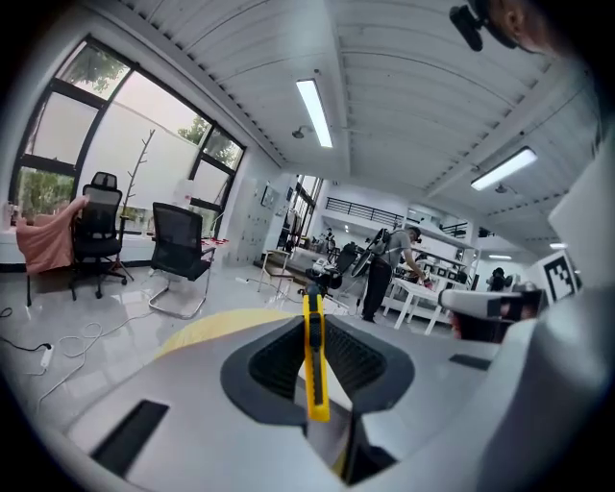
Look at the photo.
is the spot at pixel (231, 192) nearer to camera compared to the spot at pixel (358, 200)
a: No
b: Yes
b

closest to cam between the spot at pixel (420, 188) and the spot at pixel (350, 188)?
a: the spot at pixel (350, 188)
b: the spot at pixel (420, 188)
b

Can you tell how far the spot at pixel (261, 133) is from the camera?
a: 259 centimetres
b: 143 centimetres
a

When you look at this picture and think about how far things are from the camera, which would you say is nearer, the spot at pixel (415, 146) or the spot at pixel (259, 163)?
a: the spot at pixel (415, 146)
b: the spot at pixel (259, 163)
a

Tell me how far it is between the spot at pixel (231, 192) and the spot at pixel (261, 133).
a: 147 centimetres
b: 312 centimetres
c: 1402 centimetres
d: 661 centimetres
a

